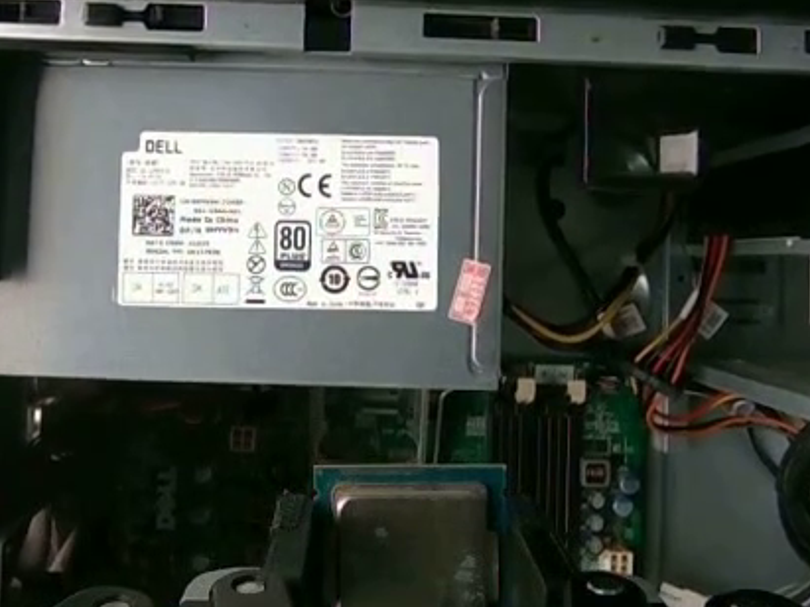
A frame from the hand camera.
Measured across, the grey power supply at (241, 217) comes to 7.8 centimetres.
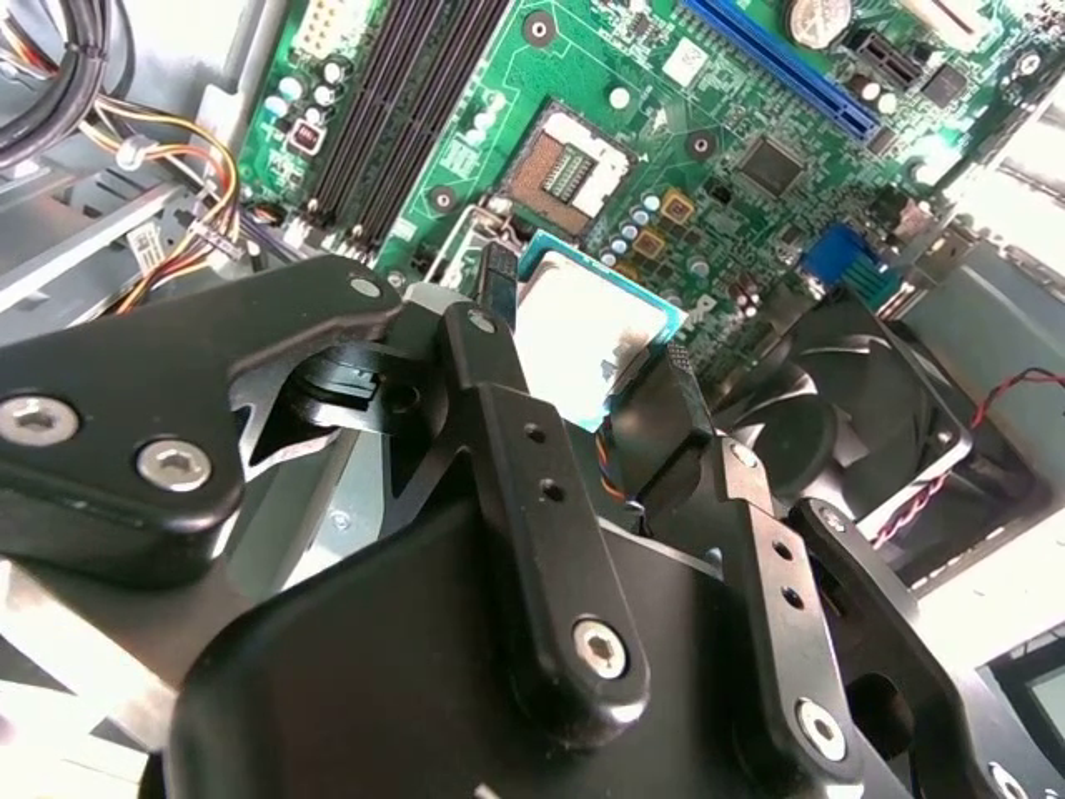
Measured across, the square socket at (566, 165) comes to 4.0 centimetres.
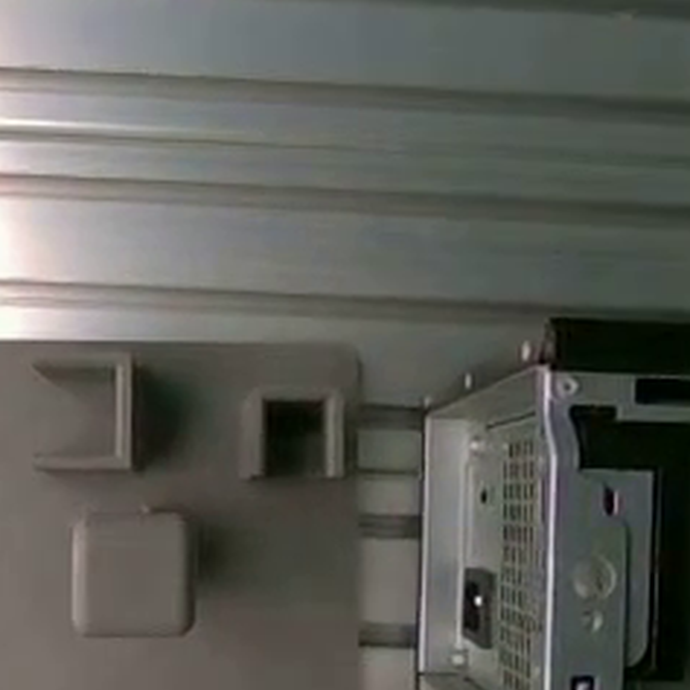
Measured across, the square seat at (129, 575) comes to 2.8 centimetres.
